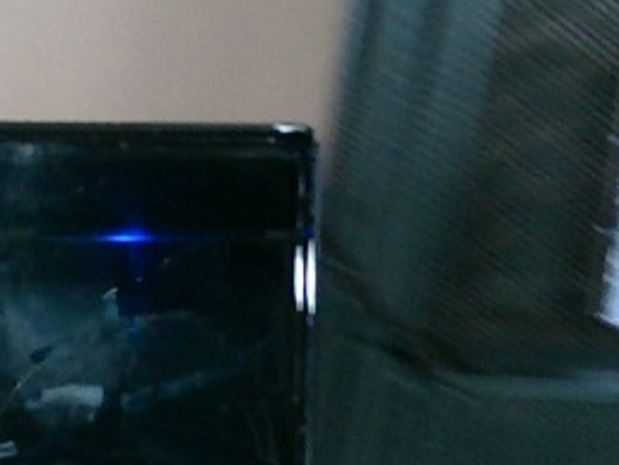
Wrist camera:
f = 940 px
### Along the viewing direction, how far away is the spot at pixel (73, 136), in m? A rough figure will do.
That's 0.13 meters.

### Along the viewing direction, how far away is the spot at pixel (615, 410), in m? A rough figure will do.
That's 0.39 meters.

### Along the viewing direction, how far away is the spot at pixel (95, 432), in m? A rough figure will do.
That's 0.13 meters.

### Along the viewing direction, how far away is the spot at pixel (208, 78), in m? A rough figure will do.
That's 0.34 meters.

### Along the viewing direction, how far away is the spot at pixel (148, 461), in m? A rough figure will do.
That's 0.13 meters.

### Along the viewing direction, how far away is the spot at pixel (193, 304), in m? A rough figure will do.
That's 0.13 meters.

